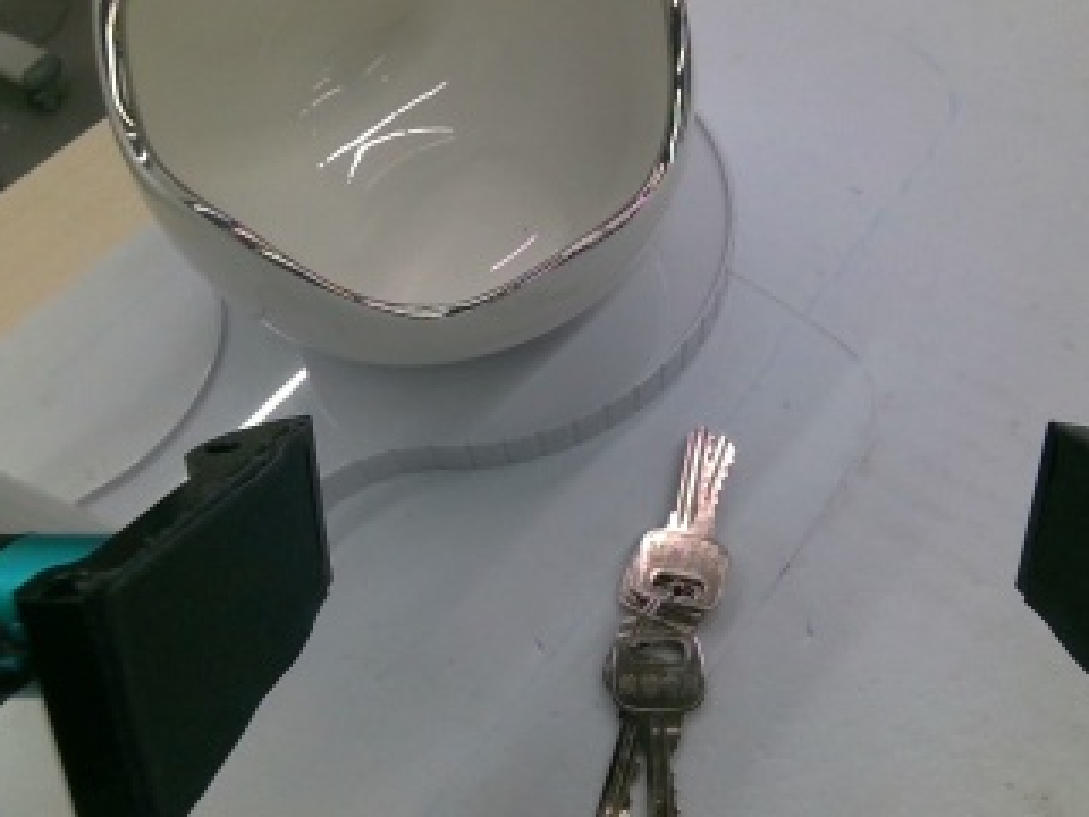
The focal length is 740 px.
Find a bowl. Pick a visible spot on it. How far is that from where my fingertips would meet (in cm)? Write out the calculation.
Where the fingertips would meet: pixel (662, 457), depth ≈ 11.4 cm
Bowl: pixel (399, 158), depth ≈ 23.2 cm
Ahead = object depth - fingertip depth = 23.2 - 11.4 = 11.8 cm
Right of the fingertips ≈ -7.2 cm
Down from the fingertips ≈ -8.6 cm
Distance = √(ahead² + right² + down²) = √(11.8² + (-7.2)² + (-8.6)²) = 16.3 cm
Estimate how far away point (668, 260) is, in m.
0.228
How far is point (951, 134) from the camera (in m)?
0.264
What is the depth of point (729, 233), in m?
0.232
